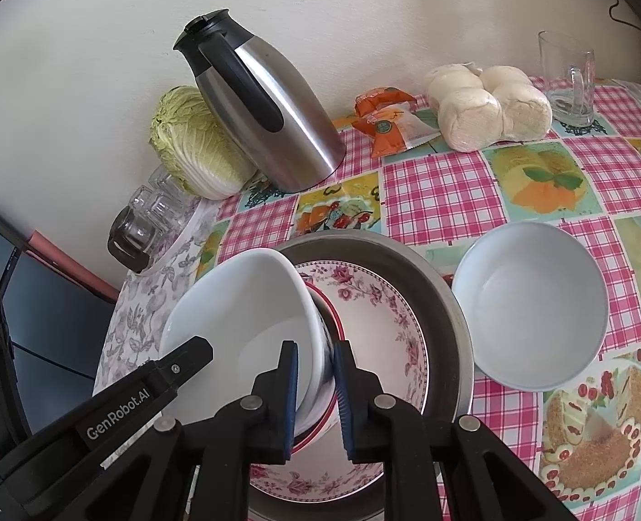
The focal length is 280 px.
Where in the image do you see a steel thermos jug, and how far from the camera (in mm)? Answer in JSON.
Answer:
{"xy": [267, 106], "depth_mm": 239}

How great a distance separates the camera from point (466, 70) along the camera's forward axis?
9.97 inches

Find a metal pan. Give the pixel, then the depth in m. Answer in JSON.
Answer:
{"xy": [408, 256], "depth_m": 0.181}

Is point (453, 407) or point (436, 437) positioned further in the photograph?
point (453, 407)

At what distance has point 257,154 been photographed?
13.51 inches

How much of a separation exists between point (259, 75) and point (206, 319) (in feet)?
0.862

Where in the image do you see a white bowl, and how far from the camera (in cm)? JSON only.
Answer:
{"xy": [244, 311], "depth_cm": 16.9}

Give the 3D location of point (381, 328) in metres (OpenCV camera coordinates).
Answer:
(0.043, 0.047, 0.189)

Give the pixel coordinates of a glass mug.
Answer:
(572, 83)

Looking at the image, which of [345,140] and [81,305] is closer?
[345,140]

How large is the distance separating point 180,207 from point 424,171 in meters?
0.429

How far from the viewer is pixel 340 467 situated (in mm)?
146

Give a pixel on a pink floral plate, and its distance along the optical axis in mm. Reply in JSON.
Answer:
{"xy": [385, 320], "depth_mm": 186}

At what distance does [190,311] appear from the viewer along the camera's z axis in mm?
154

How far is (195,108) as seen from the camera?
32.6cm

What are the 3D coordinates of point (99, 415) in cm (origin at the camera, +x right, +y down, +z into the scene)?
(-7.0, 4.8, 5.7)

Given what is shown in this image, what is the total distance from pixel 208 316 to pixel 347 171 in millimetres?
274

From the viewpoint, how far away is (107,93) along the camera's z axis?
1.284 ft

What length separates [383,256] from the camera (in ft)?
0.634

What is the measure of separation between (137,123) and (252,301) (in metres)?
0.595

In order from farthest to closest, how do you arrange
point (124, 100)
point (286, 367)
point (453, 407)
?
point (124, 100), point (453, 407), point (286, 367)

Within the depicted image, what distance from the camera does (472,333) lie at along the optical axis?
0.156m
